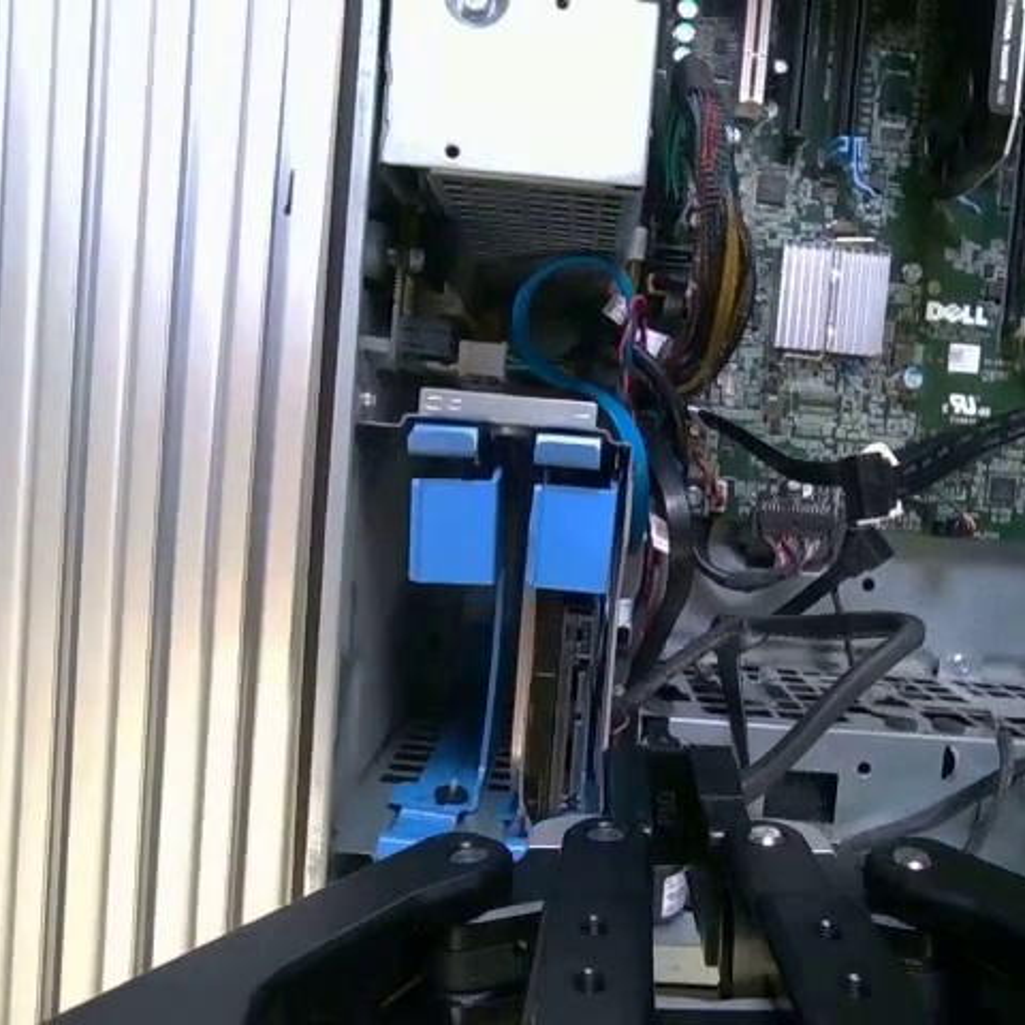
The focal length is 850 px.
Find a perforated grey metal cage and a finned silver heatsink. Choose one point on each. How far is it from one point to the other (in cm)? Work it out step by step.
Perforated grey metal cage: at (895, 695), depth ≈ 32.7 cm
Finned silver heatsink: at (831, 297), depth ≈ 33.6 cm
Offset in the image plane ≈ 15.8 cm
Depth offset = 33.6 − 32.7 = 0.9 cm
Total distance = √(offset in the image plane² + depth offset²) = √(15.8² + 0.9²) = 15.8 cm
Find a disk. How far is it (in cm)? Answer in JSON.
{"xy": [569, 534], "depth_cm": 21.1}
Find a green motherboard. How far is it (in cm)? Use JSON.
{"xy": [919, 216], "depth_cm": 34.2}
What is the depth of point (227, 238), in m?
0.353
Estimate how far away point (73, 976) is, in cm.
36.6
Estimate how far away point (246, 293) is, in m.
0.354
